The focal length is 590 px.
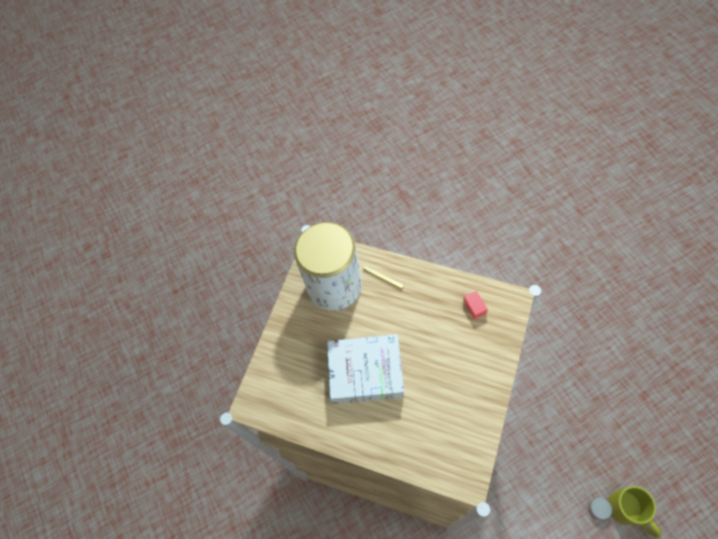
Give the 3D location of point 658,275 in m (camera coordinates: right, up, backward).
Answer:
(0.717, -0.015, -1.411)

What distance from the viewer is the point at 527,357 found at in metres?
1.348

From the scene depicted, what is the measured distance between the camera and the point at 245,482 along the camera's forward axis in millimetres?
1276

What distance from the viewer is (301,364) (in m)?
0.746

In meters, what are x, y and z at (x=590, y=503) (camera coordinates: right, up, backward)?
(0.468, -0.473, -1.193)

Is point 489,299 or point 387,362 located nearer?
point 387,362

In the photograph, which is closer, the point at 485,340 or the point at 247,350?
the point at 485,340

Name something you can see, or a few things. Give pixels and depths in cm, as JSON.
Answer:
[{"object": "can", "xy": [328, 265], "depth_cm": 68.0}, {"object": "box", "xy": [364, 369], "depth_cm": 70.8}, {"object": "block", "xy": [475, 305], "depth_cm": 74.5}, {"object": "mug", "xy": [634, 508], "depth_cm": 119.2}]

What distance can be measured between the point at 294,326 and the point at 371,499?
2.071 ft

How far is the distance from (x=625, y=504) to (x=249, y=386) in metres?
0.883

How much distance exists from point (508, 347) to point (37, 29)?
78.06 inches

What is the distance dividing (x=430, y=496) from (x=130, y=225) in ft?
3.769

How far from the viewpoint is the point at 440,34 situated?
1.808 m

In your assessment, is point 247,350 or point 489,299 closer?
point 489,299

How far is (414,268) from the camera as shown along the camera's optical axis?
31.18 inches

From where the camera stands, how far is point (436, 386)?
0.720 meters

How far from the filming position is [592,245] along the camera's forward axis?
1.458m

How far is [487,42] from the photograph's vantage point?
178.0 cm
